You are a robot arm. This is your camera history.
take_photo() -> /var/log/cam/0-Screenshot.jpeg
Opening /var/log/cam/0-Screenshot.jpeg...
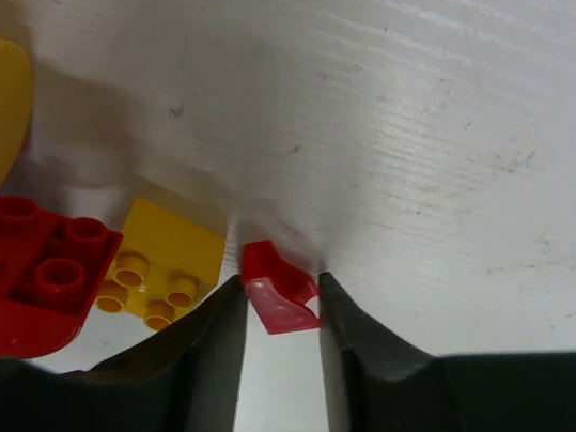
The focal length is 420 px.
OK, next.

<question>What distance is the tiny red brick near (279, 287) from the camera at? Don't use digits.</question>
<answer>Fourteen centimetres</answer>
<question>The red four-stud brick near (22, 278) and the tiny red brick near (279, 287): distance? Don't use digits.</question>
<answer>Seven centimetres</answer>
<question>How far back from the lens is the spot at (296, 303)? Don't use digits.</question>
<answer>Fourteen centimetres</answer>
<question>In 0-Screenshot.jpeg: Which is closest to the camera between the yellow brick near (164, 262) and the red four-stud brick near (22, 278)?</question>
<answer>The red four-stud brick</answer>
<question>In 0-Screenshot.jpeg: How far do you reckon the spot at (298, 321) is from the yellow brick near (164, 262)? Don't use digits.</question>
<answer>Five centimetres</answer>
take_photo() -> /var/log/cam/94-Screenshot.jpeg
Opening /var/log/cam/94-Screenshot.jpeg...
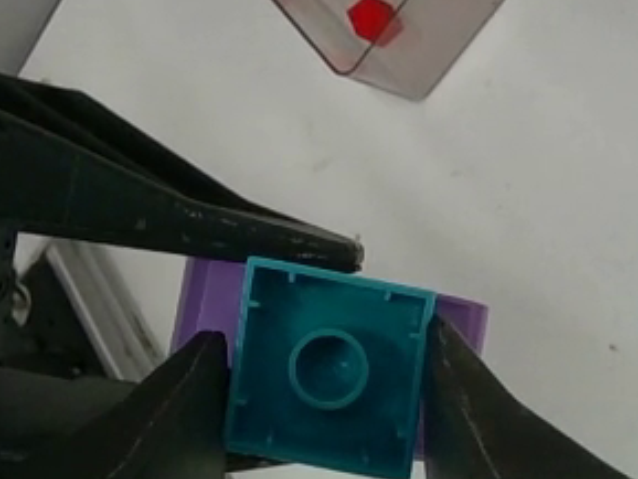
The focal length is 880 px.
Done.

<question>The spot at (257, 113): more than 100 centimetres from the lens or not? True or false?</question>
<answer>False</answer>
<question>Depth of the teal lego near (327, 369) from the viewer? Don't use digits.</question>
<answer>Fifteen centimetres</answer>
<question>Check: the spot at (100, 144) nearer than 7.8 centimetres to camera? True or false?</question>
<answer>False</answer>
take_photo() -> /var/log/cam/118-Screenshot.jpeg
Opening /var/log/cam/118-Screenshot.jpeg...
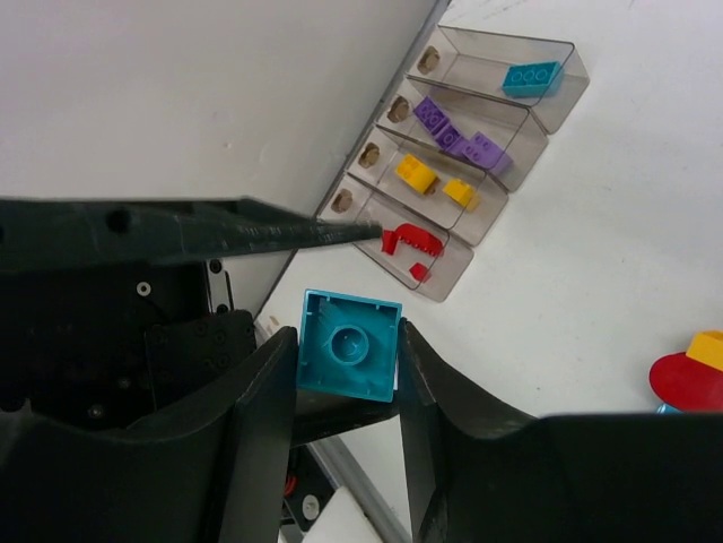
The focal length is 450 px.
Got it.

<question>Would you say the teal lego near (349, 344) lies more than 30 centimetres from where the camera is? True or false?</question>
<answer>False</answer>
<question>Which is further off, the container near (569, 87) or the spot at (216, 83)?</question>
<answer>The spot at (216, 83)</answer>
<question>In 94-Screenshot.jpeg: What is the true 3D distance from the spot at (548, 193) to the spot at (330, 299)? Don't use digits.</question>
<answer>Twenty-six centimetres</answer>
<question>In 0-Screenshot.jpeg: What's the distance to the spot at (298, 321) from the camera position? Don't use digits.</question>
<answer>Fifteen centimetres</answer>
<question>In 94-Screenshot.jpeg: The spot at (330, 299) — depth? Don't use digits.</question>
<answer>Fifteen centimetres</answer>
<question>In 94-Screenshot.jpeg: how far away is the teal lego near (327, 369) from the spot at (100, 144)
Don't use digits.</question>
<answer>Seven centimetres</answer>
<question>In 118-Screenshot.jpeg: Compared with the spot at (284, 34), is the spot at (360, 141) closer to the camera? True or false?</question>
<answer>False</answer>
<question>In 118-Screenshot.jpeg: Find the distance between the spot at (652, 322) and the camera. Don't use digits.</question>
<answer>Thirty-nine centimetres</answer>
